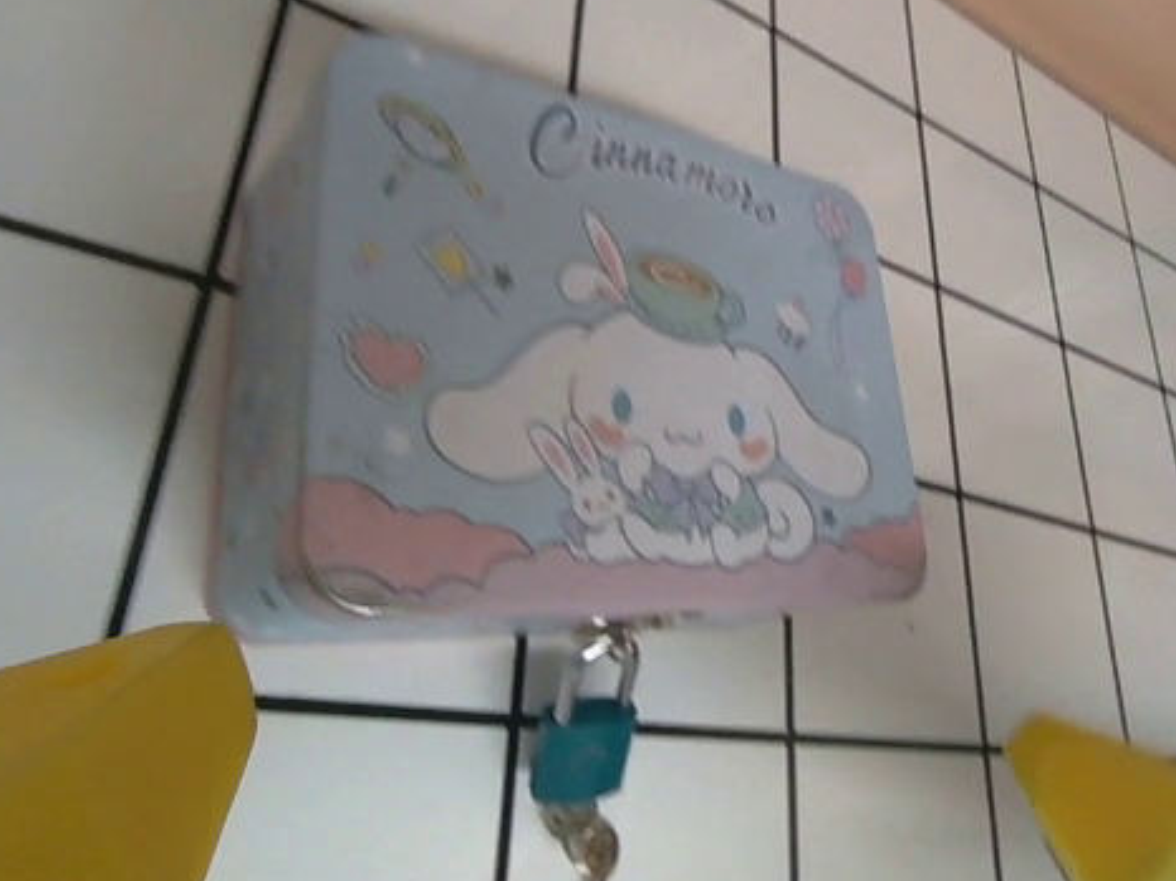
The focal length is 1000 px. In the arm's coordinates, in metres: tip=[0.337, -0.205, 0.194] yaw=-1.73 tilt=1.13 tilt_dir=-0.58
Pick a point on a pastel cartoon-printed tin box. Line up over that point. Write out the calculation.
Pastel cartoon-printed tin box: pixel (581, 367)
Spot straight below the gripper: (192, 780)
Offset right in the picture ≈ 0.043 m
Offset up in the picture ≈ 0.085 m
Picture right, in the arm's axes = (cos(yaw), sin(yaw)) = (cos(-1.73), sin(-1.73)) = (-0.159, -0.987)
Picture up, in the arm's axes = (-sin(yaw), cos(yaw)) = (0.987, -0.159)
Move = offset right × picture right + offset up × picture up = 0.043 × (-0.159, -0.987) + 0.085 × (0.987, -0.159) = (0.077, -0.056) m
Target = tip + move = (0.337, -0.205) + (0.077, -0.056) = (0.414, -0.261) m
Distance to move = √(0.077² + (-0.056)²) = 0.095 m
Lined up already (within 0.02 m)? 0.095 ≥ 0.02, so no
